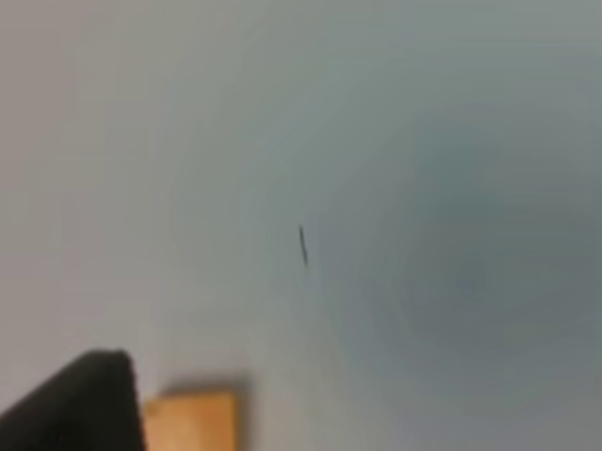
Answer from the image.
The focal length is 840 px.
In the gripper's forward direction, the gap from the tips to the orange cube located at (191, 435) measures 8 inches.
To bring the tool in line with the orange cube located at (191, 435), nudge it left.
